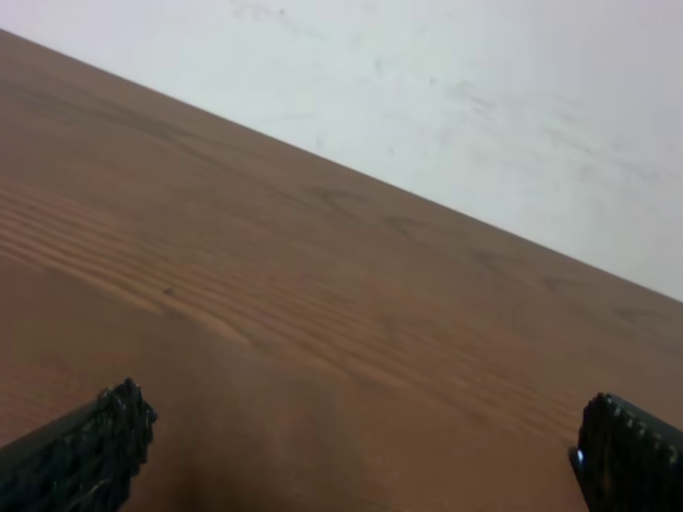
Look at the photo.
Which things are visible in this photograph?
The photograph shows a brown wood-grain surface, a whitish area with faint marks behind it, and two dark, textured gripper fingers.
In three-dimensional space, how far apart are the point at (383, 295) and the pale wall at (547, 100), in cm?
32.6cm
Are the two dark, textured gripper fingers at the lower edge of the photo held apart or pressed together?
Held apart
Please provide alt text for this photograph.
A brown wood-grain surface lies in front of a pale background, with dark, textured gripper tips in the lower corners.
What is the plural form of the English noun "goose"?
Geese
